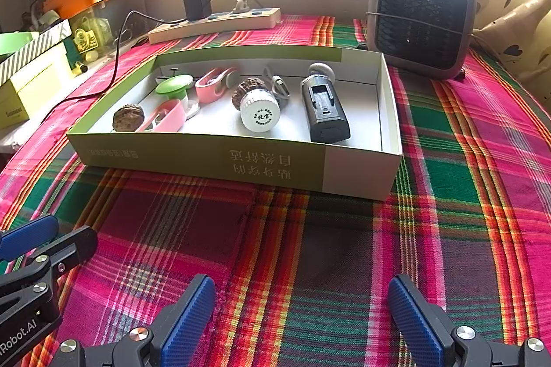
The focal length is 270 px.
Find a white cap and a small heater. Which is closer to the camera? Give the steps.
White cap: pixel (261, 112), depth: about 17.4 cm
Small heater: pixel (422, 8), depth: about 19.8 cm
Comparison: 17.4 < 19.8
Closer to the camera: white cap
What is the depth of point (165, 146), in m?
0.144
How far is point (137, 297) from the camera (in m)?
0.116
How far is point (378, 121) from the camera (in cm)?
19.4
